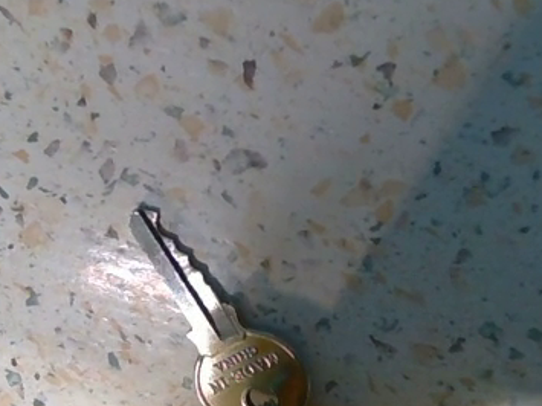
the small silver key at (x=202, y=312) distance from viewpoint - 9.1 cm.
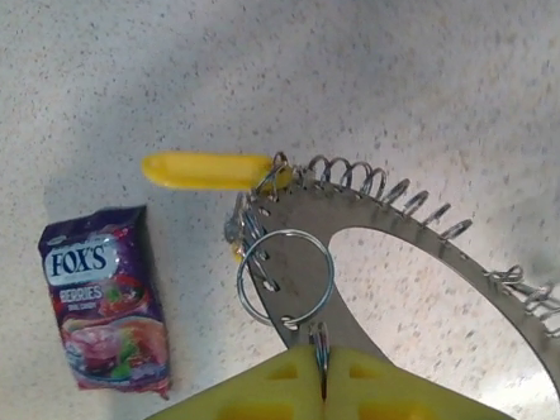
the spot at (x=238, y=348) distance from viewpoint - 39.8 cm.
